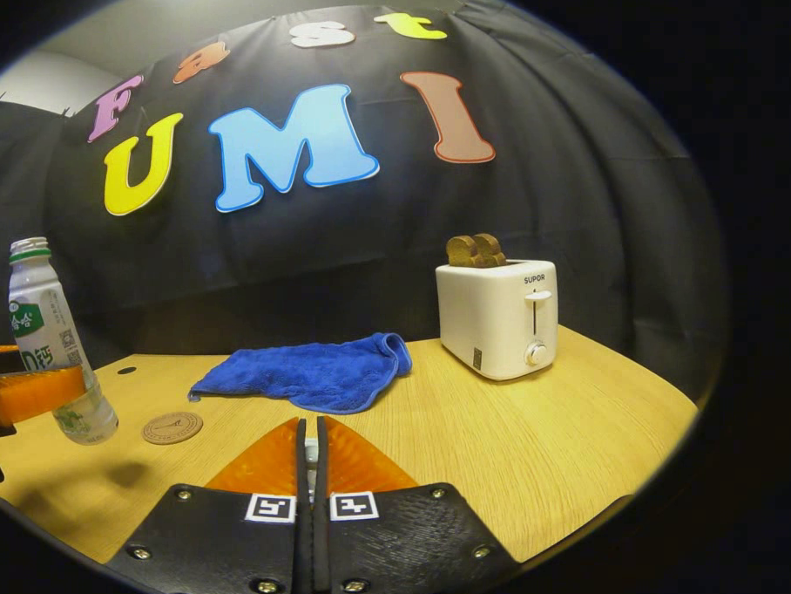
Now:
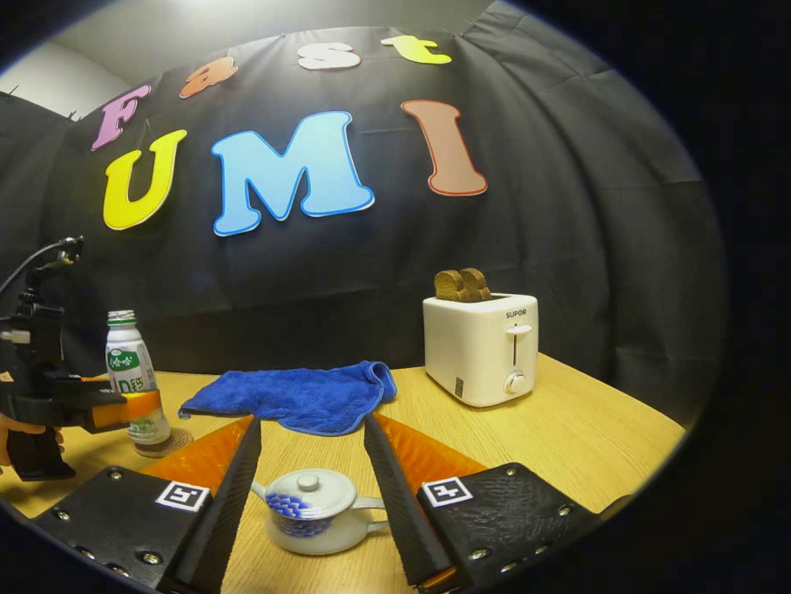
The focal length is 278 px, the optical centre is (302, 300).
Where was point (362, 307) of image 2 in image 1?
[373, 278]
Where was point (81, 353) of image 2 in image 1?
[94, 343]
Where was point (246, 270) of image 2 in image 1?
[252, 246]
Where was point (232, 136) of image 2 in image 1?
[229, 114]
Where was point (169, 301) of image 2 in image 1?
[175, 282]
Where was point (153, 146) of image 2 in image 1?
[150, 131]
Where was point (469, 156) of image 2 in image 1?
[473, 124]
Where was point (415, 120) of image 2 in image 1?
[415, 90]
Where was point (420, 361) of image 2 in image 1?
[435, 333]
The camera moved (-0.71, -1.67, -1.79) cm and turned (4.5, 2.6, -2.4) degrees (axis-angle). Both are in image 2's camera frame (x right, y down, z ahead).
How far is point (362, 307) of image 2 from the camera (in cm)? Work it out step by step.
Match in image 1: (373, 278)
Lens distortion: small
Without the rotation = (373, 278) rotated by (-4.5, -2.6, 2.4) degrees = (360, 303)
Parallax in y = 303 - 307 = -4 px, too small to triangulate
Depth ≈ 54.7 cm
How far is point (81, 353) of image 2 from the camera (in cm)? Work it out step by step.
Match in image 1: (94, 343)
Lens distortion: too large to triangulate
Depth ≈ 70.6 cm
